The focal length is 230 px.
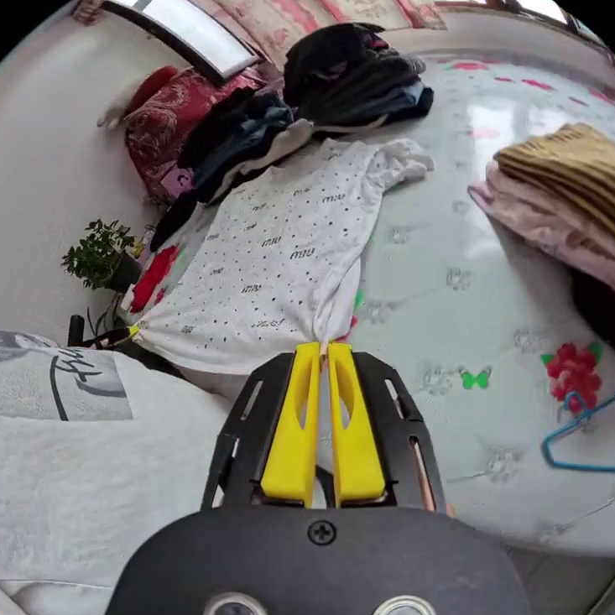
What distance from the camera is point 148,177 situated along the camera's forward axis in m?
1.48

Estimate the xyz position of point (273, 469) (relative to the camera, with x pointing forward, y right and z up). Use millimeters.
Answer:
(57, -10, -46)

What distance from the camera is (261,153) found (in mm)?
839

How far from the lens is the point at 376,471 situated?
54 millimetres

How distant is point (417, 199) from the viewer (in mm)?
425

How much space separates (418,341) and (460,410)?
0.358 ft

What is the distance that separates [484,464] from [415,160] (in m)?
0.59

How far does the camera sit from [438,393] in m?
0.26

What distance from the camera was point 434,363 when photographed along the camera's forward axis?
0.28m

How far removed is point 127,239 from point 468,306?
1.59m

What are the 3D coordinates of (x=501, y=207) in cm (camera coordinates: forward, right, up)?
(29.1, 30.6, 17.7)

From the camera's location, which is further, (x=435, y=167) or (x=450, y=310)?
(x=435, y=167)

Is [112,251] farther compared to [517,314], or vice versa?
[112,251]

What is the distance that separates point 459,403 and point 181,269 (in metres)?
1.02

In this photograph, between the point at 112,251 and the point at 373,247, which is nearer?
the point at 373,247

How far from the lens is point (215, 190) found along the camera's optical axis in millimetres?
967

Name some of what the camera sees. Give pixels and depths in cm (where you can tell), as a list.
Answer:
- bed (446,316): 29.8 cm
- short sleeve (286,265)

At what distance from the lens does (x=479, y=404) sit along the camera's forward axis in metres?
0.22
